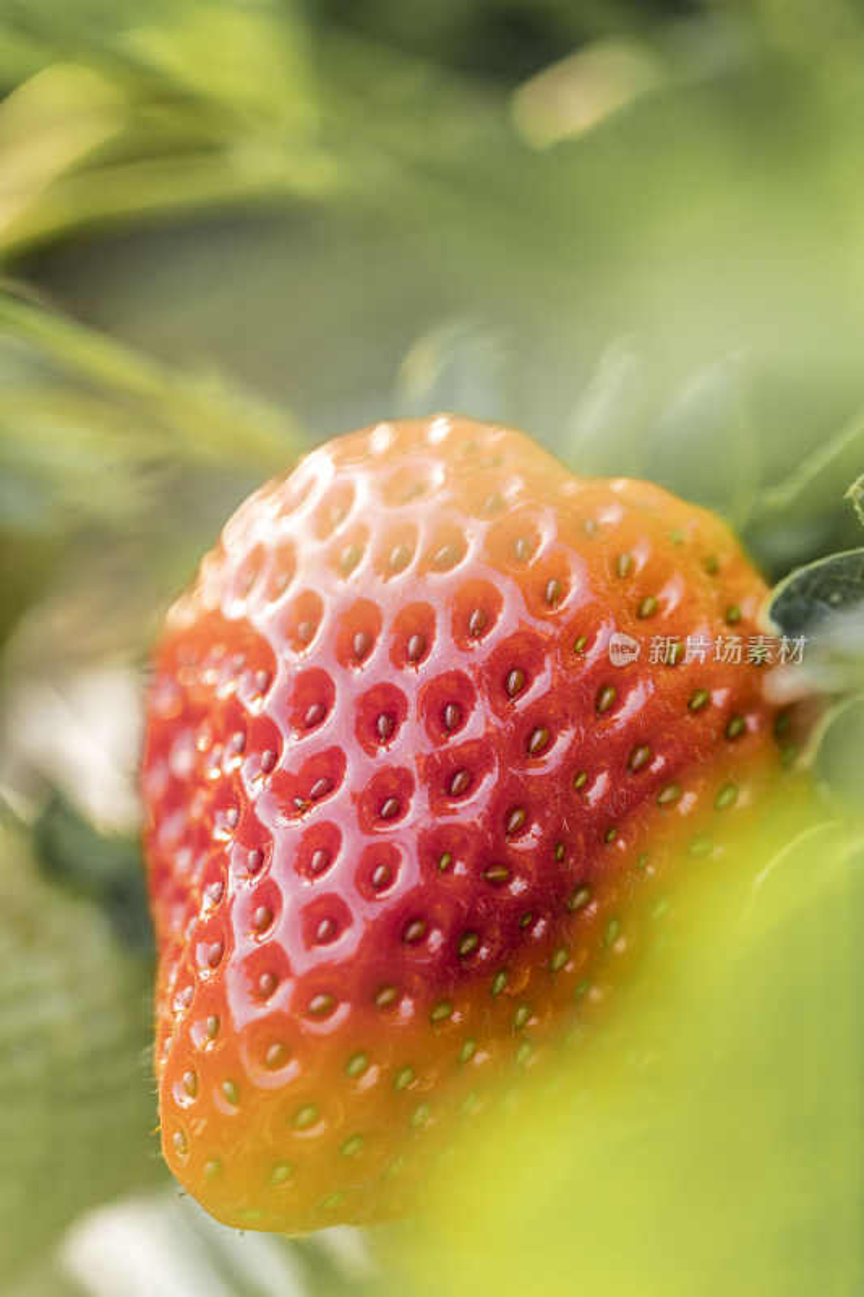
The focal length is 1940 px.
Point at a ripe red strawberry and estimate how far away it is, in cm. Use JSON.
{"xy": [422, 793], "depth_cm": 9.6}
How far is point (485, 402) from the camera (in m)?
0.120
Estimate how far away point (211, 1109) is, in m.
0.095
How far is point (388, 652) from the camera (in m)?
0.099
